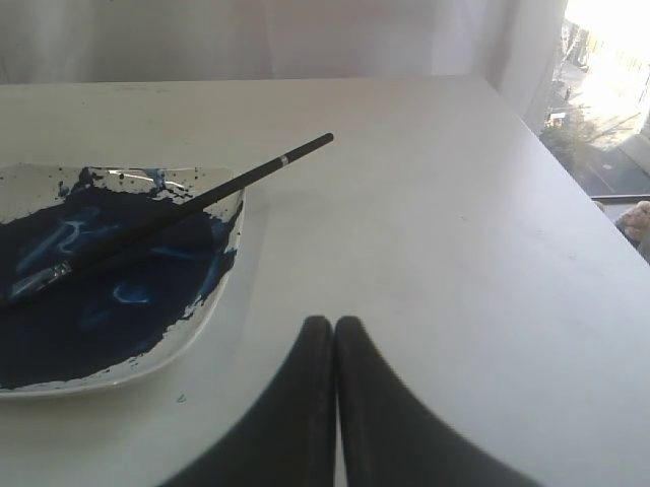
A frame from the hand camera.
1. What's the depth of the surface at column 42, row 284 in this frame?
359 mm
2. Say whether the surface at column 186, row 395 sits closer to the lens than the surface at column 356, row 376 does.
No
3. what depth is the surface at column 165, row 127 at
581 mm
4. depth of the surface at column 630, row 330
330 mm
5. From where the camera stands, is the surface at column 124, row 16 or the surface at column 73, row 296 closer?
The surface at column 73, row 296
6. I'd like to know the distance between the surface at column 124, row 16 and the surface at column 356, row 376.
769 mm
